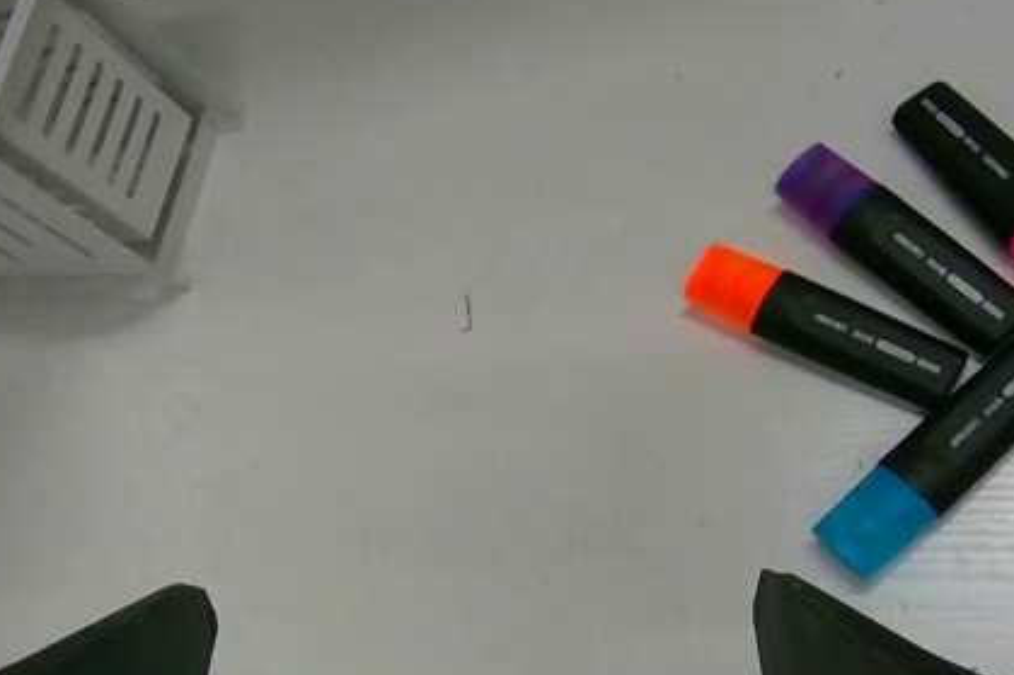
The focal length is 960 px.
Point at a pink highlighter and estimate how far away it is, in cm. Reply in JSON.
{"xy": [1007, 189], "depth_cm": 33.2}
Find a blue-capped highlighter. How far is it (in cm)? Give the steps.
Pixel: (964, 439)
Edge pixels: (926, 419), (983, 476)
Apparent size = √((983 − 926)² + (476 − 419)²) = 81 px
Real size ≈ 2.6 cm
Distance from the camera = focal length × real size / apparent size = 960 × 2.6 / 81 = 30.8 cm
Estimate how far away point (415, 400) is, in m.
0.427
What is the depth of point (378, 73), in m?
0.498
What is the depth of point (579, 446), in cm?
38.7
